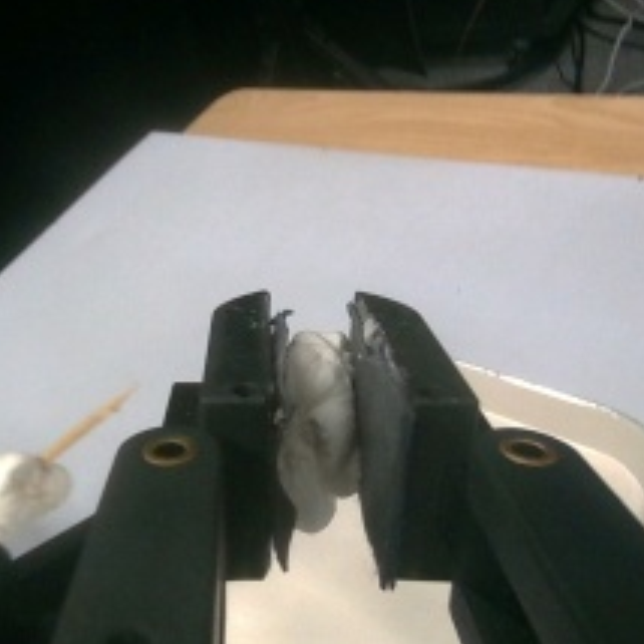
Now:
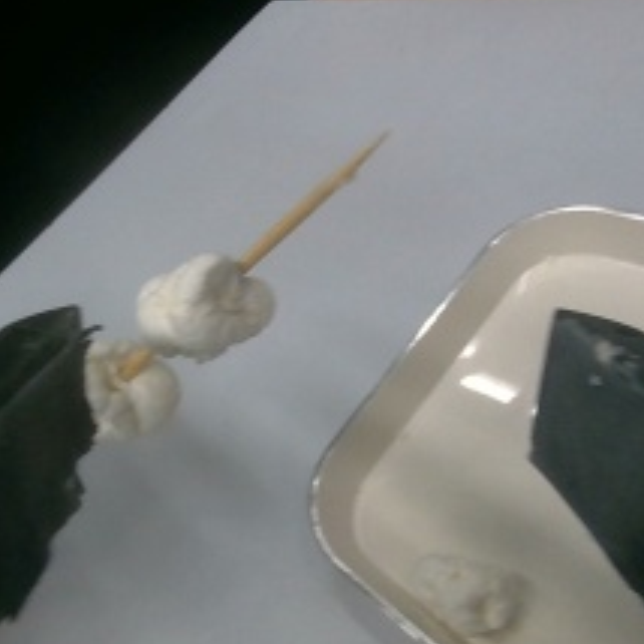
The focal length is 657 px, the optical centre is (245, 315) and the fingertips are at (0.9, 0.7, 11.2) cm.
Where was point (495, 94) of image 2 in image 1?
[322, 235]
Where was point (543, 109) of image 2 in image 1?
[356, 251]
